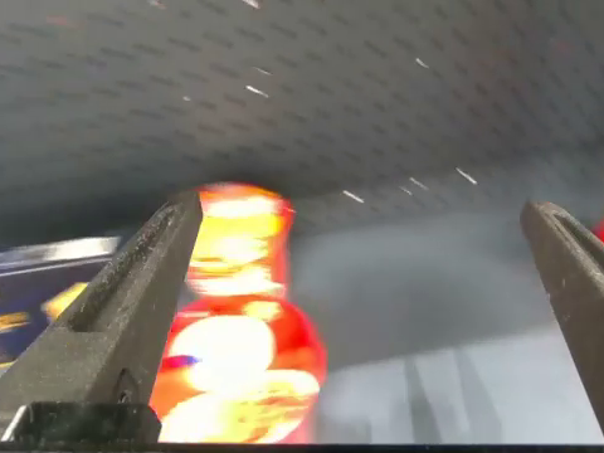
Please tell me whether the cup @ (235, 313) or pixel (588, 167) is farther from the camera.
pixel (588, 167)
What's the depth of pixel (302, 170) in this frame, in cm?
approx. 40 centimetres
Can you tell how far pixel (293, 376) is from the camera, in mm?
approx. 214 millimetres
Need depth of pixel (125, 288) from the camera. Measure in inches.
approx. 3 inches
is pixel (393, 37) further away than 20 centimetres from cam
yes
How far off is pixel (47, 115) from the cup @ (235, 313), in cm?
approx. 23 centimetres
